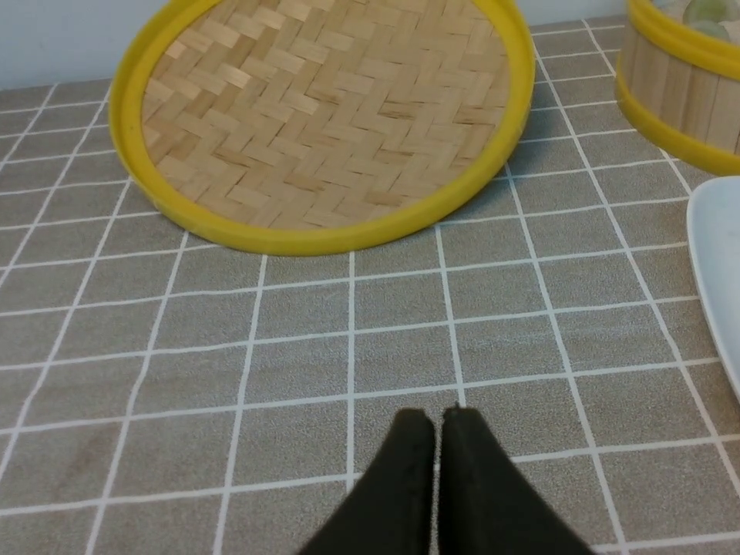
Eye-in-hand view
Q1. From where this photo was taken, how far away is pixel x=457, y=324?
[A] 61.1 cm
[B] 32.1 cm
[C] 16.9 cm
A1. [B]

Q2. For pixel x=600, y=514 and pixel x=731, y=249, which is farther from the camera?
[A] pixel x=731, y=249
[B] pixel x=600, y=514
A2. [A]

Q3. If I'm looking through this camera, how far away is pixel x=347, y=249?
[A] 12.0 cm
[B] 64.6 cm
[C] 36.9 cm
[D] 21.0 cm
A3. [C]

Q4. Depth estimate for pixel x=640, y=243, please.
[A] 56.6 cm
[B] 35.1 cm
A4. [B]

